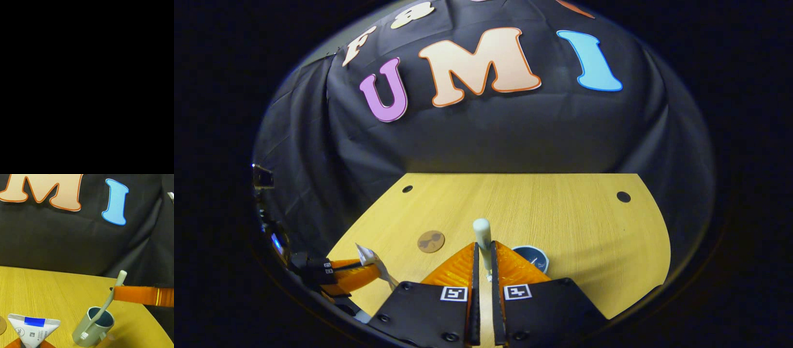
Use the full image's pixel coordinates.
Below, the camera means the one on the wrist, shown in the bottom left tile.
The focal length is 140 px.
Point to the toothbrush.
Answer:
[108, 301]

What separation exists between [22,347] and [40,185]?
0.574 metres

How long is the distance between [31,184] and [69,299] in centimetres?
52.0

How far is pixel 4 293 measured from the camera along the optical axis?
372mm

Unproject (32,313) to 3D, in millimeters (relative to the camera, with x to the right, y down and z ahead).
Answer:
(-147, 170, 343)

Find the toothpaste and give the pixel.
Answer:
(33,331)

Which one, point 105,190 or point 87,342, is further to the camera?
point 105,190

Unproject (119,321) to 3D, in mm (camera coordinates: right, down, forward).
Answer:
(146, 248, 491)

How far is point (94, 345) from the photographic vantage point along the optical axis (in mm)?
324

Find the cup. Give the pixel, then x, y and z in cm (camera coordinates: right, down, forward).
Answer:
(92,332), at (2.5, 18.3, 28.8)

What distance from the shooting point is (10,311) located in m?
0.314

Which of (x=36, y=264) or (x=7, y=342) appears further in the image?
(x=36, y=264)

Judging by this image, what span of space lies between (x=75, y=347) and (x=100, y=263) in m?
0.539

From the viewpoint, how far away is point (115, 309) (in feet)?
1.833

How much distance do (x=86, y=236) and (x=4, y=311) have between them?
1.696 feet

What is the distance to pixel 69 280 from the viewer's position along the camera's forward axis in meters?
0.635

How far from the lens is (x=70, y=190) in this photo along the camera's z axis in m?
0.530

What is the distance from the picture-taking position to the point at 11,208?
1.462 feet

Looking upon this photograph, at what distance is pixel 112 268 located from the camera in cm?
82.5

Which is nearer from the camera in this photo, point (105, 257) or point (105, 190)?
point (105, 190)
